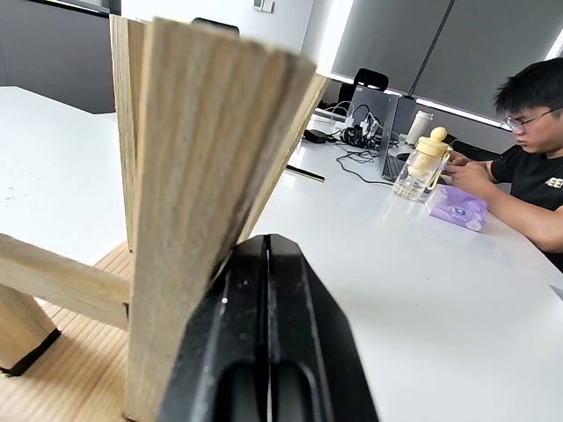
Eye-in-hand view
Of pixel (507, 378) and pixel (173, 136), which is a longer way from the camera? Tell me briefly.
Farther: pixel (507, 378)
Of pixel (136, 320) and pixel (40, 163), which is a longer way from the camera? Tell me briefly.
Farther: pixel (40, 163)
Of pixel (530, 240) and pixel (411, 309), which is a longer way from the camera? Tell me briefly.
Farther: pixel (530, 240)
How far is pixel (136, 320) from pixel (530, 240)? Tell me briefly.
It's about 947 millimetres.
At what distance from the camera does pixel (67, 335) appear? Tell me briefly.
Around 200 millimetres.
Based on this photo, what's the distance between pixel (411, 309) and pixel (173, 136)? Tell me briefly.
Straight line: 386 millimetres.
